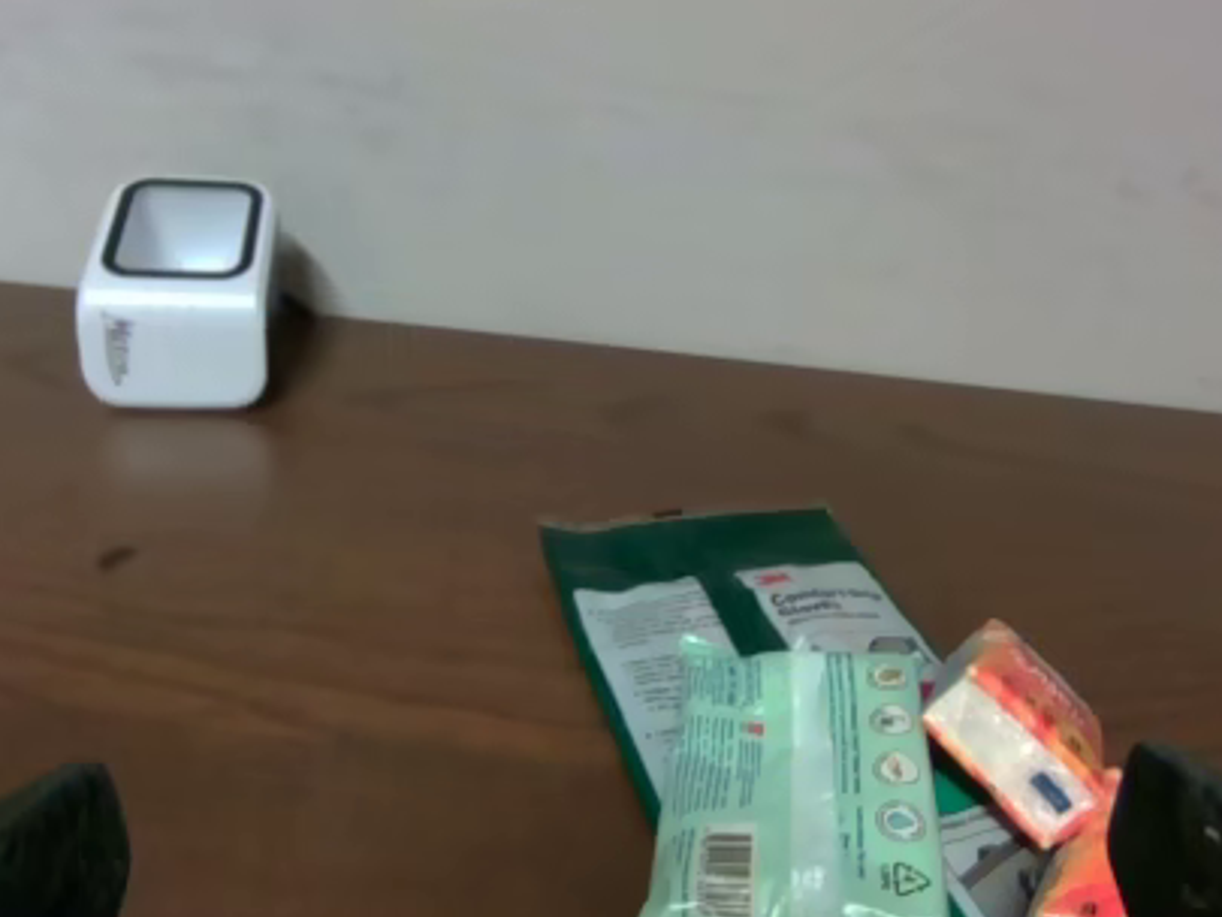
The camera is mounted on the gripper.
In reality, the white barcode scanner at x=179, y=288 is 8.9 centimetres wide.
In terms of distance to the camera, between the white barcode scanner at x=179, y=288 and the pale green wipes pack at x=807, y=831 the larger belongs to the white barcode scanner.
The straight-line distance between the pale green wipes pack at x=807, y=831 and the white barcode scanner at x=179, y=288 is 38.3 centimetres.
